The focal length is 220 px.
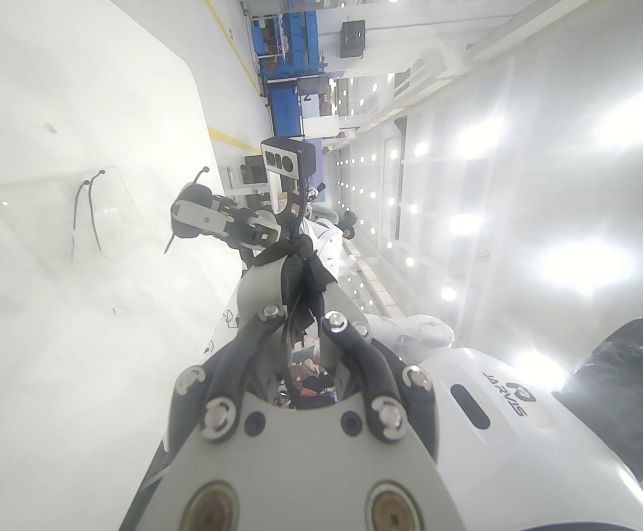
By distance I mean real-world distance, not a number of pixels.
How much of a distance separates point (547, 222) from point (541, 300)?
1.17 m

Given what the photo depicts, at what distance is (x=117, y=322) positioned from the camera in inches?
11.26

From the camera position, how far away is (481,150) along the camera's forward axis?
12.886 feet

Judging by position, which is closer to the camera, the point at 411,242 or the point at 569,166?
the point at 569,166

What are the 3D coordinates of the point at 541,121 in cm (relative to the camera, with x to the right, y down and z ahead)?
(331.7, -203.0, 320.0)

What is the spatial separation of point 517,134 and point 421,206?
2002 millimetres

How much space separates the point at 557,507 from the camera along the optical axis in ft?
0.82

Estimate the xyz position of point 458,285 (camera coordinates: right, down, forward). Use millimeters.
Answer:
(3071, 444, 4593)

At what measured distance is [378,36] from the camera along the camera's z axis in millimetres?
4166

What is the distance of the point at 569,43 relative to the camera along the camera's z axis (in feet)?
9.40

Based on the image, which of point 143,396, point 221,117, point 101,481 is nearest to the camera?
point 101,481

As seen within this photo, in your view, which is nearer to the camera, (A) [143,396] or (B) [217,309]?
(A) [143,396]

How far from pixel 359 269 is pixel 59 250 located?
6773 millimetres

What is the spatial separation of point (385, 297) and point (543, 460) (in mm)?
6202

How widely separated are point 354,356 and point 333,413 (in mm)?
20

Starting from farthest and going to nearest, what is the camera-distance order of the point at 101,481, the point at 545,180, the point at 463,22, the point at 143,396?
the point at 463,22 > the point at 545,180 > the point at 143,396 > the point at 101,481

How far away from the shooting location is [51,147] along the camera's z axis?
0.23 meters

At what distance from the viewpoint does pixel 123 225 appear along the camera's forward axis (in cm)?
31.3

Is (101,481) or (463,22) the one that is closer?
(101,481)

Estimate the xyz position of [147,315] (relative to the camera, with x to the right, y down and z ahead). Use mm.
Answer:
(-243, 78, 337)

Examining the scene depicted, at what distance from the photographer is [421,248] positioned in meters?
5.36

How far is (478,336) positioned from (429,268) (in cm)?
161.9

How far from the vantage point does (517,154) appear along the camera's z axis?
3507 mm
